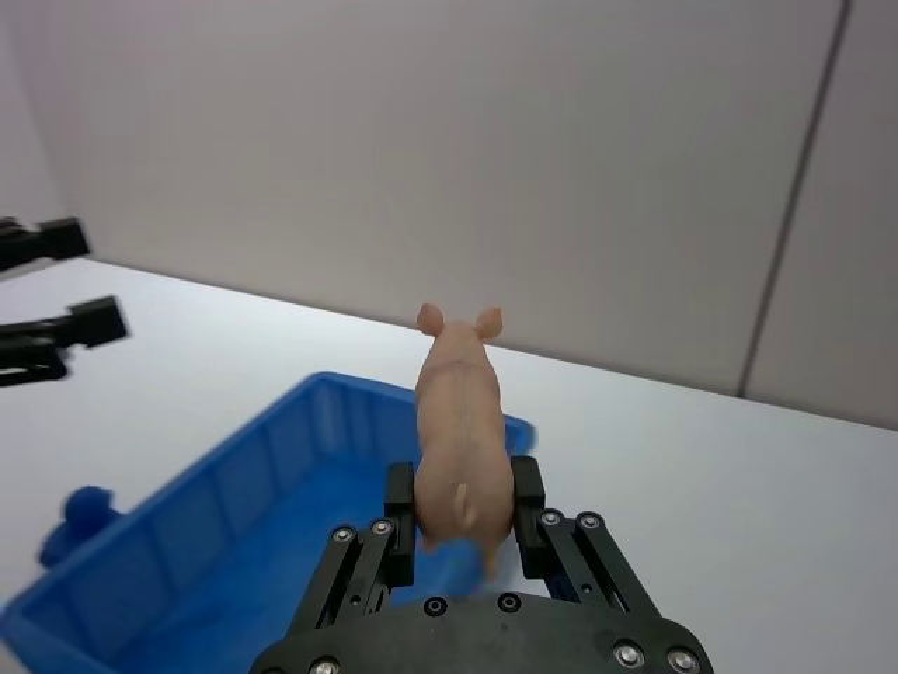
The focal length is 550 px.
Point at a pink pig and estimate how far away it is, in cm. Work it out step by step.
Position in the image: (463, 478)
Edge pixels: (420, 440), (504, 440)
Size in the image = 504 - 420 = 84 px
True size ≈ 2.4 cm
Distance = focal length · true size / size in the image = 550 · 2.4 / 84 = 15.7 cm
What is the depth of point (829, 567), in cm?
34.9
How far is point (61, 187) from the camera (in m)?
0.844
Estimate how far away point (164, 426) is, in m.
0.493
